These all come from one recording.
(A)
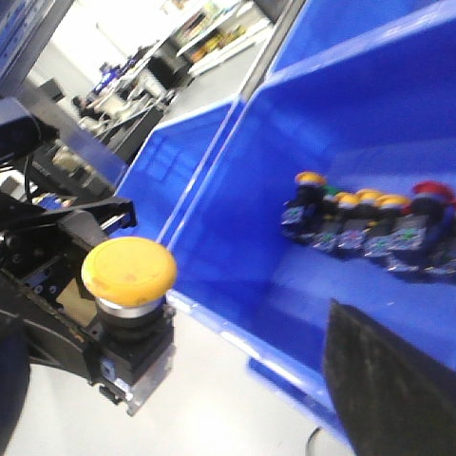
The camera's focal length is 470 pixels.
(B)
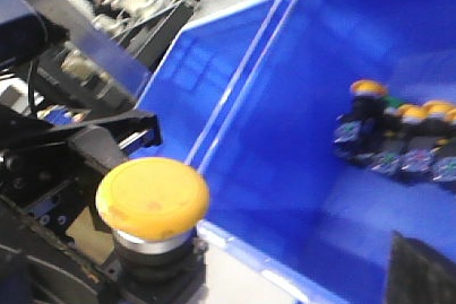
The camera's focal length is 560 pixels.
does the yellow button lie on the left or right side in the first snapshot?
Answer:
Left.
